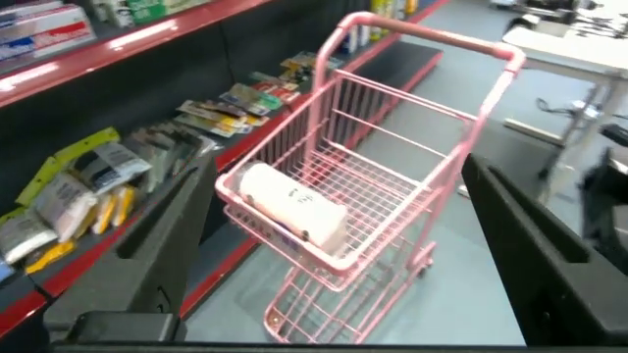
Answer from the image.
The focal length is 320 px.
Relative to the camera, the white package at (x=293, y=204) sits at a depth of 0.54 m.
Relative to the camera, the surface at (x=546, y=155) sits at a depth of 1.64 m.
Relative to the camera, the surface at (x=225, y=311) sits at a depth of 1.17 m.
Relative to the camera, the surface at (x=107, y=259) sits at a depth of 0.08 m.
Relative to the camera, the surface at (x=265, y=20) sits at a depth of 1.29 m.
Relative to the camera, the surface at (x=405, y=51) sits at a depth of 2.14 m.
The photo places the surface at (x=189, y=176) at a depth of 0.11 m.
